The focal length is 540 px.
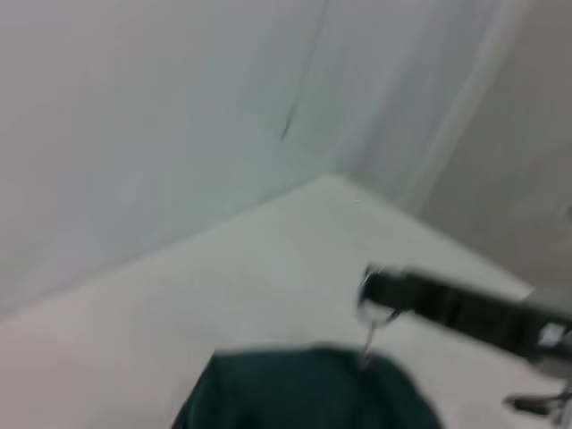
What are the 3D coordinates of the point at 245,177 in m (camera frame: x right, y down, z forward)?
(-0.042, -0.048, 0.650)

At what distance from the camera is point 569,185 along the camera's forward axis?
4.353 feet

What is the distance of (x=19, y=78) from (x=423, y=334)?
0.482 metres

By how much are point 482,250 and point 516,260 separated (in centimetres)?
8.7

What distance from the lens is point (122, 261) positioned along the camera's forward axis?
1.777 ft

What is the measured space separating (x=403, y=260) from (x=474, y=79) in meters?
0.658

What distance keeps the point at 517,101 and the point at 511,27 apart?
0.639ft

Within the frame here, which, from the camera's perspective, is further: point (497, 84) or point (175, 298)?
point (497, 84)

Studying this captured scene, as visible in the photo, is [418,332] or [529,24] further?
[529,24]

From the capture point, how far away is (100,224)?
1.569ft

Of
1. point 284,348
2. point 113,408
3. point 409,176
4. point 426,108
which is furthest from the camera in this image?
point 409,176

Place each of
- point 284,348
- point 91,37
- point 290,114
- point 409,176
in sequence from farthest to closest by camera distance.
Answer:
point 409,176 → point 290,114 → point 284,348 → point 91,37

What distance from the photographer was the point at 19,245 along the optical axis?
41.2 centimetres

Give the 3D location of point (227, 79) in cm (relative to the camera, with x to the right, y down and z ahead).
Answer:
(-4.8, -12.5, 49.5)

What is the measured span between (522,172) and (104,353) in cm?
120.8

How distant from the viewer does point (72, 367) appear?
435 millimetres

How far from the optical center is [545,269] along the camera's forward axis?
4.653 feet

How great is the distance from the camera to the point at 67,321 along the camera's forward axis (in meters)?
0.470

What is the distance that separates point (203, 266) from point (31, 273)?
0.609ft

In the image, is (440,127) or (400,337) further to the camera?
(440,127)

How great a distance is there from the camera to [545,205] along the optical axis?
137.0 cm

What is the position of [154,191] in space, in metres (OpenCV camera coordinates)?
(-0.119, -0.024, 0.514)

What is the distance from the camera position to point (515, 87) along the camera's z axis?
1323 millimetres
